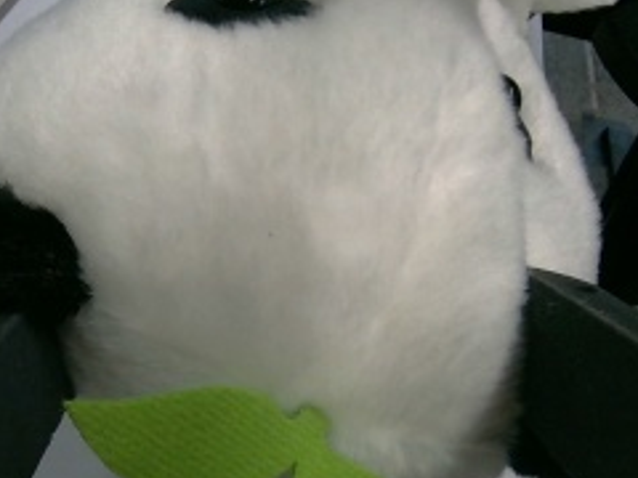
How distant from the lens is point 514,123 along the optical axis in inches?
3.33

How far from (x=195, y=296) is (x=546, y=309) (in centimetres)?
4.9

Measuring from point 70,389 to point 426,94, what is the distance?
70 millimetres

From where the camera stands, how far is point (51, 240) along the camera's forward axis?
73mm

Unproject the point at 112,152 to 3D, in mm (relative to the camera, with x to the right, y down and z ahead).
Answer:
(-26, -11, 71)

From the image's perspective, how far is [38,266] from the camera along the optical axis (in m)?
0.07

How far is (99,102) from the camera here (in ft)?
0.23

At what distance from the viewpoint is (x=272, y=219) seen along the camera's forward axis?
0.241ft

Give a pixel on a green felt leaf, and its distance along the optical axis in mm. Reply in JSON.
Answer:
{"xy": [259, 452], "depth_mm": 76}

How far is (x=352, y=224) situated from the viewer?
7.5 cm

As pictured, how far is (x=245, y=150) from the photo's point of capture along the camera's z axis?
0.07 m

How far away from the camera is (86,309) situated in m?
0.08

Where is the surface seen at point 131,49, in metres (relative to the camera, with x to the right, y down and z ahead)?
(-0.024, -0.025, 0.073)

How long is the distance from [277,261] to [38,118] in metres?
0.04

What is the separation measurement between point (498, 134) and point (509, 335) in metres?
0.03
